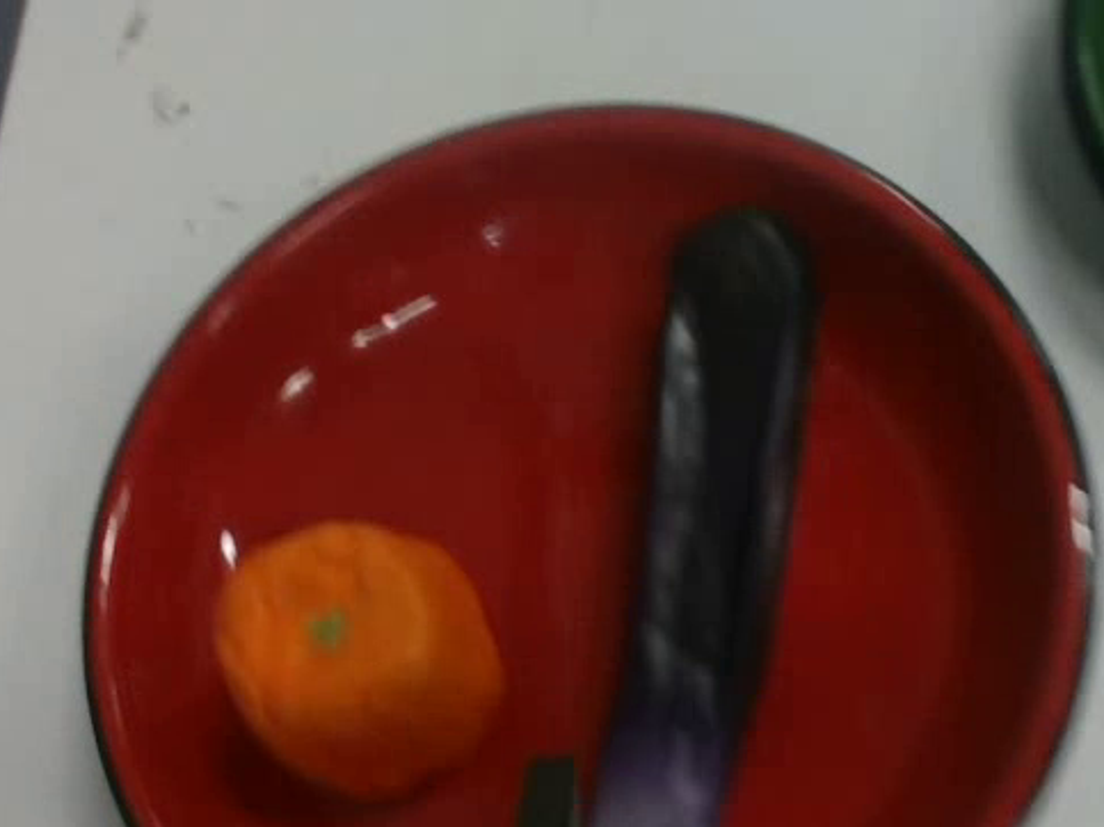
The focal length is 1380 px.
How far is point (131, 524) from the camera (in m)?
0.353
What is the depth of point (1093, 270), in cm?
37.3
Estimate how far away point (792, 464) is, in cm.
33.0
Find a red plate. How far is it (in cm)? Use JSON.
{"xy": [426, 359], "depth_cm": 38.8}
